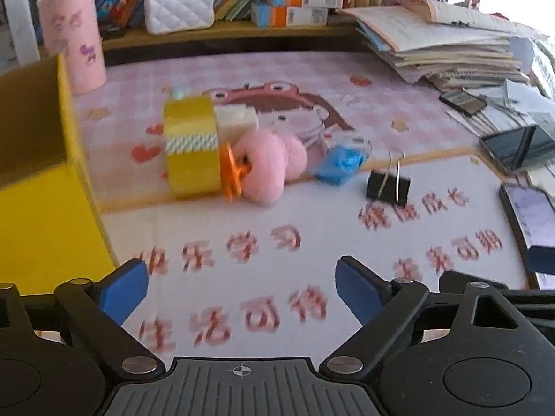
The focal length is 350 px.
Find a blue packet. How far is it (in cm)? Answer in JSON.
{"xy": [340, 162], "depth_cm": 32.6}
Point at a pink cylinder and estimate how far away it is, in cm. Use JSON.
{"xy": [71, 40], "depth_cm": 42.9}
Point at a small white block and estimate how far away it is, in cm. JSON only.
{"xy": [237, 122], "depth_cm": 32.5}
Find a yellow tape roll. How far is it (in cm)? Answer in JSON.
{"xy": [191, 147], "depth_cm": 27.2}
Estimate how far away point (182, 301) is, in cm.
23.7
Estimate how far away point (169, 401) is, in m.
0.050
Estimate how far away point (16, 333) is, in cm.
6.2
